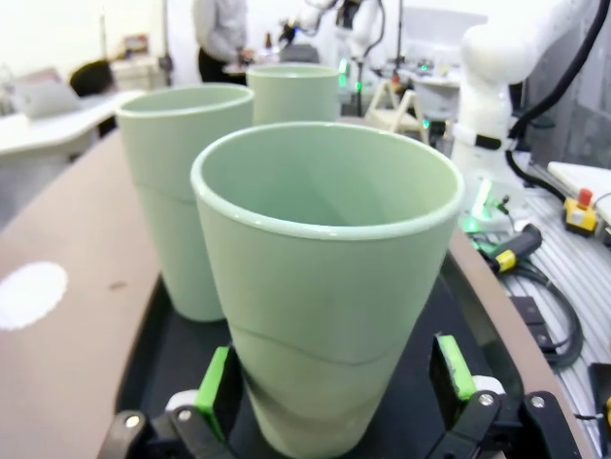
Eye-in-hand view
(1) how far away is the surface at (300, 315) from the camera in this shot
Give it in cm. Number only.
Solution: 8.5
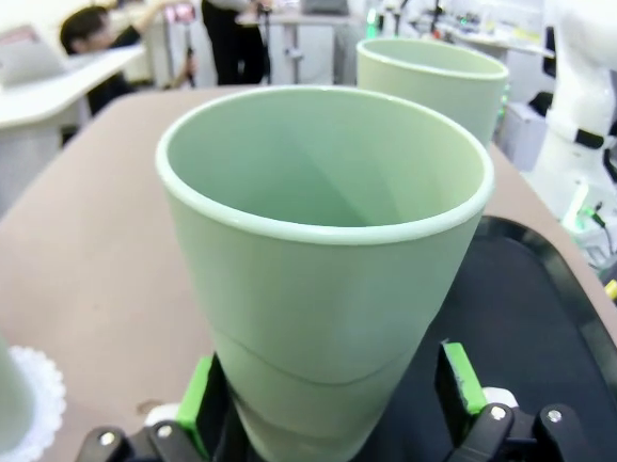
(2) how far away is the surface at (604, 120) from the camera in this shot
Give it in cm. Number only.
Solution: 47.4
